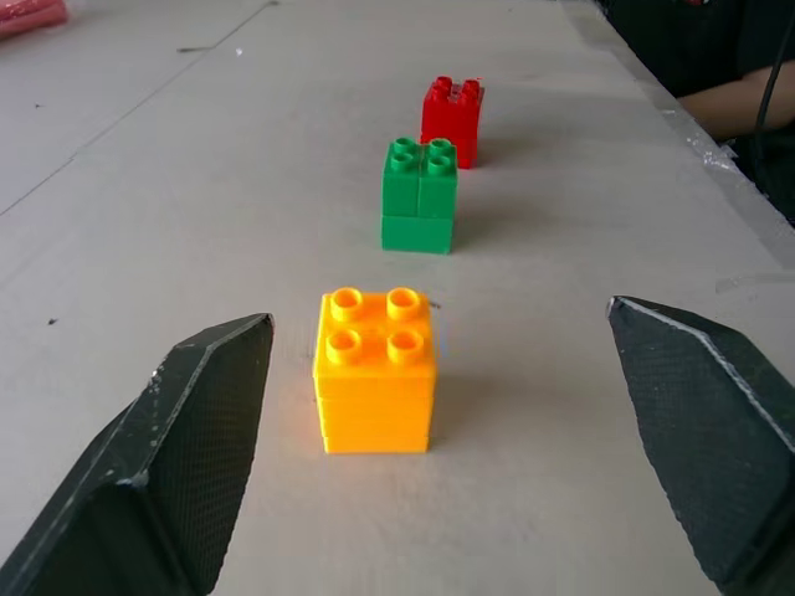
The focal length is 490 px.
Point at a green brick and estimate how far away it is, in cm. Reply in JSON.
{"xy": [415, 235], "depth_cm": 21.9}
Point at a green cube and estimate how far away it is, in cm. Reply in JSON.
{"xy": [404, 155], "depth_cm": 20.6}
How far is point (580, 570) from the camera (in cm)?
12.3
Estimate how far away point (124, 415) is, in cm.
6.5
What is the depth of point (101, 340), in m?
0.181
